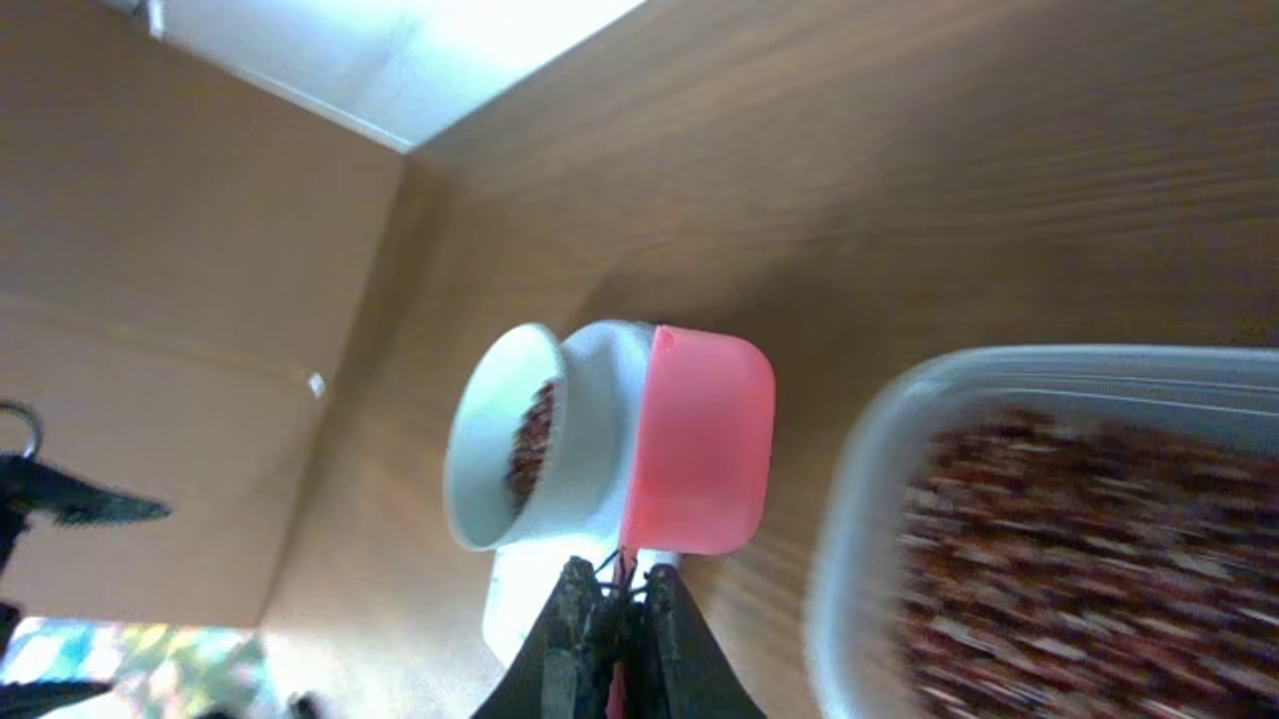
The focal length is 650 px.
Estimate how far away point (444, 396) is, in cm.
65.4
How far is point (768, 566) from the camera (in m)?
0.290
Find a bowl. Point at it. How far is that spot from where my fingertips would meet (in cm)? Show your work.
Where the fingertips would meet: pixel (632, 597), depth ~ 9.5 cm
Bowl: pixel (526, 360), depth ~ 38.0 cm
Forward = object depth - fingertip depth = 38.0 - 9.5 = 28.5 cm
Right of the fingertips ~ -6.3 cm
Down from the fingertips ~ -3.4 cm
Total distance = sqrt(forward**2 + right**2 + down**2) = sqrt(28.5**2 + (-6.3)**2 + (-3.4)**2) = 29.4 cm
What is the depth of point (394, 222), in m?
1.043
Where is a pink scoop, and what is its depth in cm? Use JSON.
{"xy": [704, 440], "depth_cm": 10.5}
